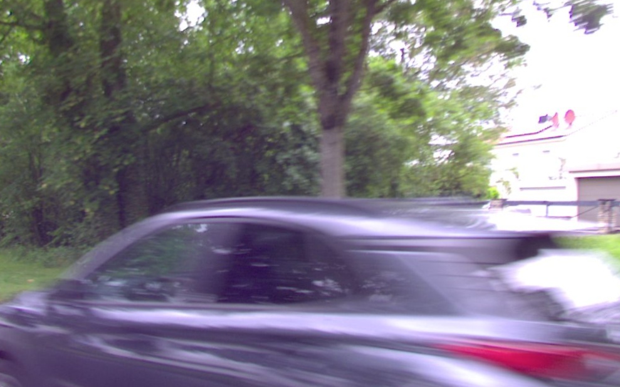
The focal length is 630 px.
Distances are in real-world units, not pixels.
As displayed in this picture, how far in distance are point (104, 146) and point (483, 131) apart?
8814 millimetres

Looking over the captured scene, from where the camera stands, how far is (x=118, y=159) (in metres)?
12.9

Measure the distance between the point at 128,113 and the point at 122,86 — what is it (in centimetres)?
71

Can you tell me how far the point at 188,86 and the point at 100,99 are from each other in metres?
2.05

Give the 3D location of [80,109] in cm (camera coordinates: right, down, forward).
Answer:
(-477, -169, 1280)

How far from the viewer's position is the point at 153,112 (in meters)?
17.4

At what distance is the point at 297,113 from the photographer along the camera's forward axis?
12.5 metres

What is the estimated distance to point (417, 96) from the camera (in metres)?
11.9

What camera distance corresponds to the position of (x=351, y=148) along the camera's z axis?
17.4 meters

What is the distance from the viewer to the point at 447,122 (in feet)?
47.1

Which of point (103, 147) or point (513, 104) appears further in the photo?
point (513, 104)

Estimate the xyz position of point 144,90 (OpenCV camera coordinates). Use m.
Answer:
(-4.50, -2.73, 16.81)

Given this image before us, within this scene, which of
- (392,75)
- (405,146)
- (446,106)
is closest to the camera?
(392,75)

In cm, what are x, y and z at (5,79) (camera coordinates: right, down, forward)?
(-883, -323, 1775)

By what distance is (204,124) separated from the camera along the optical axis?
16.2m

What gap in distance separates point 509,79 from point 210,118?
400 inches

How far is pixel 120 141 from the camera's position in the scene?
13.4 meters

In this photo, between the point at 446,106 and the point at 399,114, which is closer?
the point at 399,114

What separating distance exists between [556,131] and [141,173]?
38.1 metres

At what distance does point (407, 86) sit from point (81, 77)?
6.66 m

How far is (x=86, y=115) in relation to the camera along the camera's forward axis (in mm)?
12326

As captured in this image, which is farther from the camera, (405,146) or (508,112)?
(508,112)

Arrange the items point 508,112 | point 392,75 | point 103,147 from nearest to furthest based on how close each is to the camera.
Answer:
1. point 392,75
2. point 103,147
3. point 508,112
